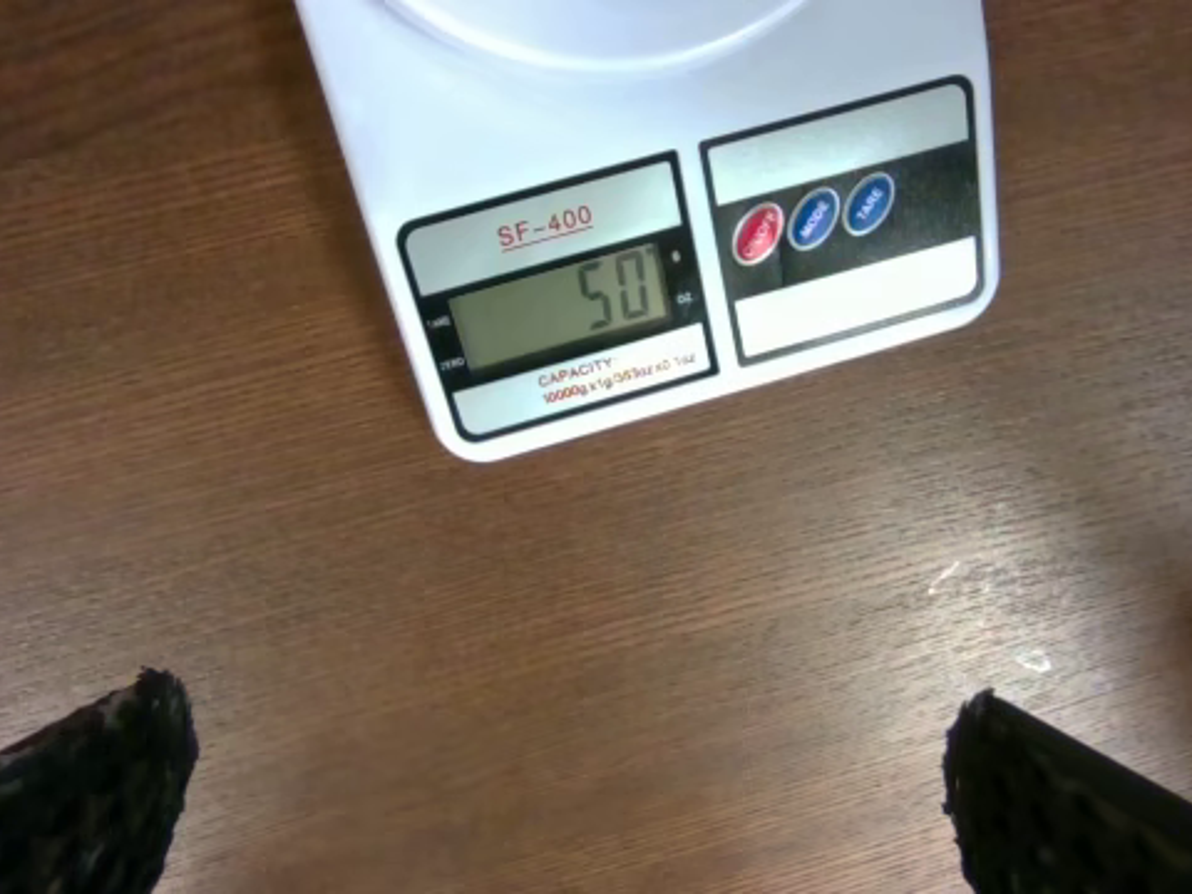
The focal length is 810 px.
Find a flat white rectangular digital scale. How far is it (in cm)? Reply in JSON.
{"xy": [532, 125], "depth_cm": 18.1}
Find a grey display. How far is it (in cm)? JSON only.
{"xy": [564, 304], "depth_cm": 19.6}
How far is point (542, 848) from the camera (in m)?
0.25
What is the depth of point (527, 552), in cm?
22.8
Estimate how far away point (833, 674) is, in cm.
24.7
